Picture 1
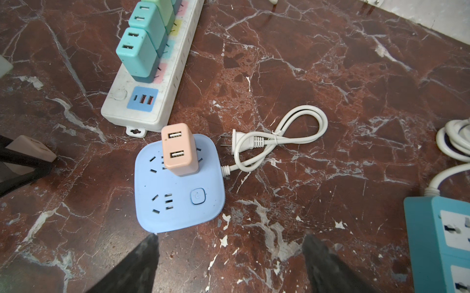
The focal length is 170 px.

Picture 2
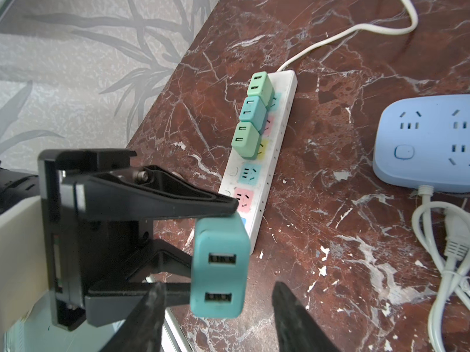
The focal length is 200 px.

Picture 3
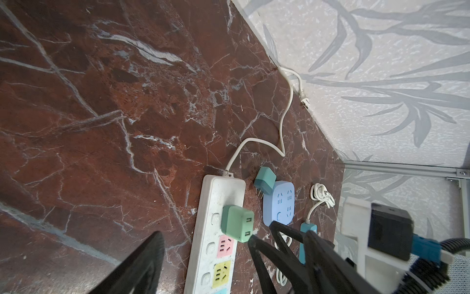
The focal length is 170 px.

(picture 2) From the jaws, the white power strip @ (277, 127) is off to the right as seen in the photo.
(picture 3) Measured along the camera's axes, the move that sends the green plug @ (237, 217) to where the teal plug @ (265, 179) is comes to 6.2 centimeters to the right, 3.1 centimeters up and 10.6 centimeters forward.
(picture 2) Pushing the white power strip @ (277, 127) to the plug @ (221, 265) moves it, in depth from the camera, closer
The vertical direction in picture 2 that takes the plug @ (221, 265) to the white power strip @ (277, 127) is up.
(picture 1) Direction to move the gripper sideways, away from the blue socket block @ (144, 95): right.
